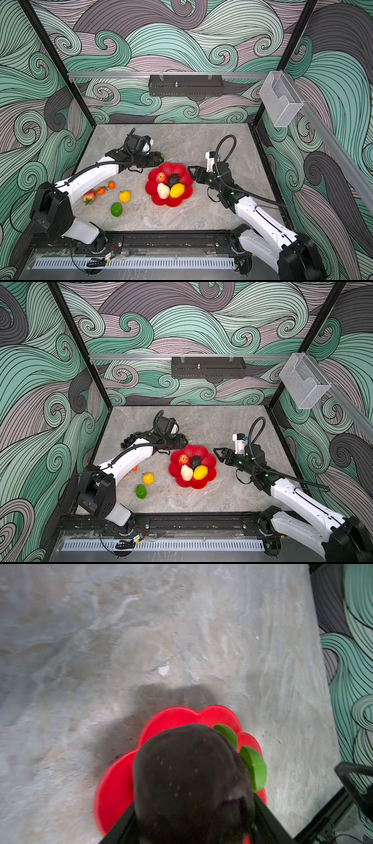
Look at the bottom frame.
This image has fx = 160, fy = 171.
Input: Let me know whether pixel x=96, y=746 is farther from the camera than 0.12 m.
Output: Yes
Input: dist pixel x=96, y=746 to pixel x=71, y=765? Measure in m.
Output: 0.032 m
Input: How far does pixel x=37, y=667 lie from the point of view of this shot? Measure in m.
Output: 0.192 m
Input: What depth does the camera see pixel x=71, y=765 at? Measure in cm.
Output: 19.5 cm
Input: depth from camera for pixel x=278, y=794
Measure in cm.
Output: 34.5 cm
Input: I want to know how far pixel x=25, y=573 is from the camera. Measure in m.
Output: 0.197 m
